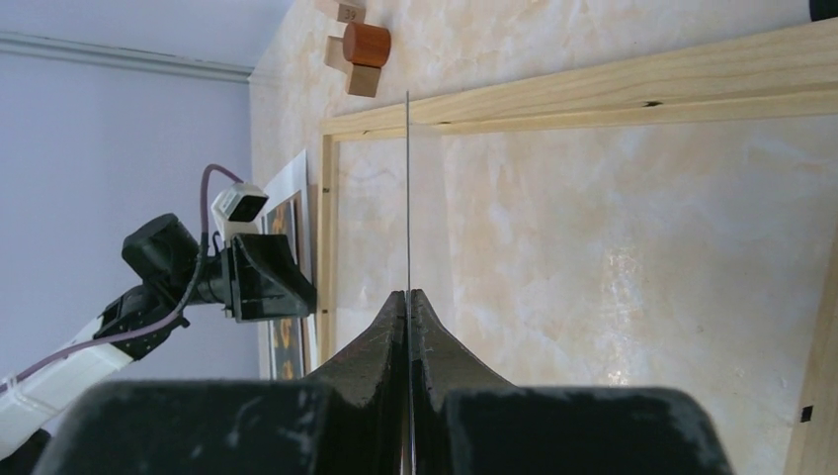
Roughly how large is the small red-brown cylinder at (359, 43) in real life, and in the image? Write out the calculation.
Physical size ~ 3.6 cm
Edges: (343, 41), (389, 49)
Size in pixels = sqrt((389 - 343)**2 + (49 - 41)**2) = 47 px
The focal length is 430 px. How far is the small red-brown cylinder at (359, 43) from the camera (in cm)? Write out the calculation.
Distance from the camera = focal length * physical size / size in pixels = 430 * 3.6 / 47 = 32.9 cm
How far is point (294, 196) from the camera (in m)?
0.606
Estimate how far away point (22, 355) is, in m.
0.796
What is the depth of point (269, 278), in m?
0.465
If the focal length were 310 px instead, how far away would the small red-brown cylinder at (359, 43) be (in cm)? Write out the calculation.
Distance from the camera = focal length * physical size / size in pixels = 310 * 3.6 / 47 = 23.7 cm
